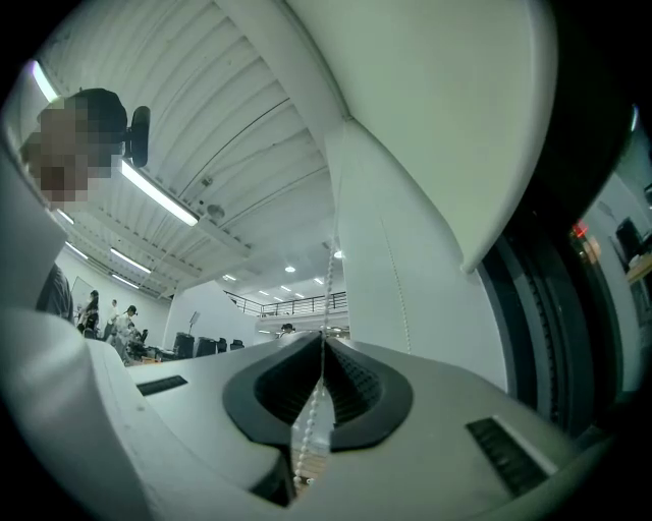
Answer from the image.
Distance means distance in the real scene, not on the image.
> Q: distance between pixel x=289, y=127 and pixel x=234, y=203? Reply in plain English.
Somewhere around 40.0 inches.
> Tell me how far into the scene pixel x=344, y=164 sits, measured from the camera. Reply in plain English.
It's 19.8 inches away.
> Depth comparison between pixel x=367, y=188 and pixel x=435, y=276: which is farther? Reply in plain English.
I'd go with pixel x=367, y=188.
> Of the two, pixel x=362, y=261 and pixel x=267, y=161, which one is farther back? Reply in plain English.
Pixel x=267, y=161, by depth.
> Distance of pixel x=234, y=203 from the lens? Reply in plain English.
Looks like 60.7 inches.
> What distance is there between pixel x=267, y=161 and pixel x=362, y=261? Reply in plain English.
Close to 53.8 inches.
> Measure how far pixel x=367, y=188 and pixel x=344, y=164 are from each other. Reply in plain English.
Close to 7.8 inches.
